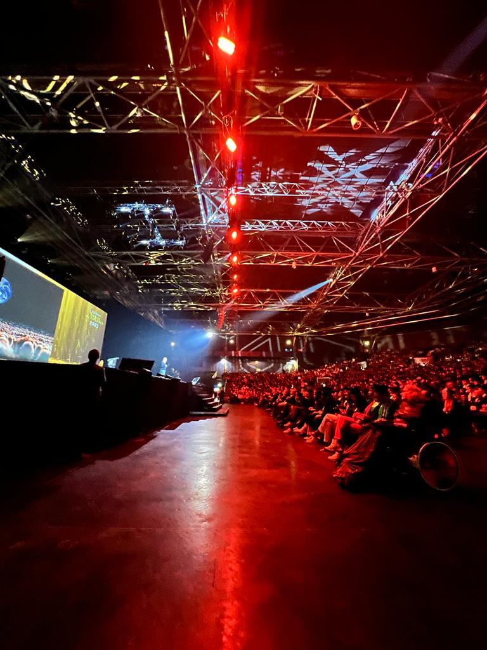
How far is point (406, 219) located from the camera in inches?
260

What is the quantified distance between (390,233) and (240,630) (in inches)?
324

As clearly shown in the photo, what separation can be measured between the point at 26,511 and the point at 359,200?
7517 mm

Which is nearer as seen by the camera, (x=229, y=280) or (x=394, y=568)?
(x=394, y=568)

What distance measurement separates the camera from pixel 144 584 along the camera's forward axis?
1.33 m

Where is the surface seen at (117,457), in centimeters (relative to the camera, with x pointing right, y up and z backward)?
(-166, -175, -350)

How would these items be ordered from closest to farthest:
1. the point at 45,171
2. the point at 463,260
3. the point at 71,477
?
the point at 71,477 → the point at 45,171 → the point at 463,260

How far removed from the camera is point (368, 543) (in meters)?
1.73

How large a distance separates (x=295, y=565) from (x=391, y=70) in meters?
5.76

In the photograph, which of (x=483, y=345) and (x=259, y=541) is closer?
(x=259, y=541)

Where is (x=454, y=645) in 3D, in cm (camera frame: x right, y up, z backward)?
(85, -129, -107)

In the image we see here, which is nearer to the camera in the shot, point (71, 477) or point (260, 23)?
point (71, 477)

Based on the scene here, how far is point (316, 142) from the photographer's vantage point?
4.85m

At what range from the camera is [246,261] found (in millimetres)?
8367

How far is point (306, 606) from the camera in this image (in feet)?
4.06

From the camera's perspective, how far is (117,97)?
4.30 metres

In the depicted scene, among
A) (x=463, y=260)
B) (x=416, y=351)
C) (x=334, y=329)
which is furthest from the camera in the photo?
(x=334, y=329)

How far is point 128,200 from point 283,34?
425 cm

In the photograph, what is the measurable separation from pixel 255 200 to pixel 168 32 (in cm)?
341

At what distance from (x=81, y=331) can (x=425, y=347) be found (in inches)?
635

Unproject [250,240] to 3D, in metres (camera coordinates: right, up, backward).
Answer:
(0.22, 2.57, -8.05)

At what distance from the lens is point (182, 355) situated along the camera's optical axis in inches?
770

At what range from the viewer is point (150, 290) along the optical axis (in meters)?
11.5
